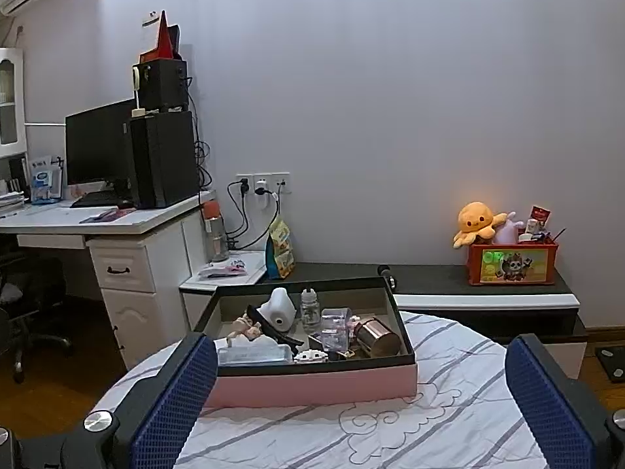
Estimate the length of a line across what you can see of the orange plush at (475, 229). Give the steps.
Physical span ≈ 15.4 cm
Opposite edges: (469, 244), (487, 206)
Span in pixels = √((487 − 469)² + (244 − 206)²) = 42 px
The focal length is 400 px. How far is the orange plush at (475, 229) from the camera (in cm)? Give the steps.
Depth = focal length × physical span / span in pixels = 400 × 15.4 / 42 = 146.7 cm
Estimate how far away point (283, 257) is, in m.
1.604
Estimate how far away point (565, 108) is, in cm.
139.9
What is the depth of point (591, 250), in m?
1.531
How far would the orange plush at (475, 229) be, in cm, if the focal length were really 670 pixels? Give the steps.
Depth = focal length × physical span / span in pixels = 670 × 15.4 / 42 = 245.7 cm
